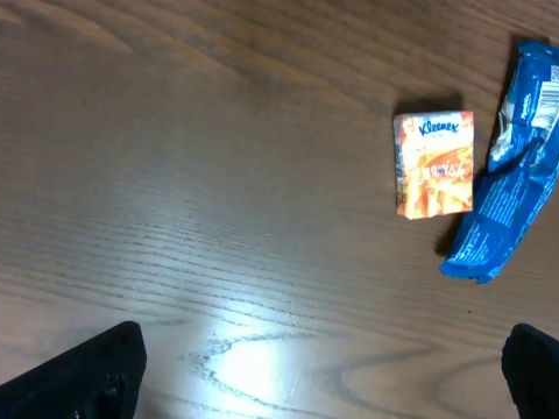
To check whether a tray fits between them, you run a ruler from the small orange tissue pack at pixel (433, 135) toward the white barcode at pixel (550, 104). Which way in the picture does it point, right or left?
Right
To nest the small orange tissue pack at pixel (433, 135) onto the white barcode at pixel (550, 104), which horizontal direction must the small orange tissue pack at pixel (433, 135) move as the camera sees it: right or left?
Right
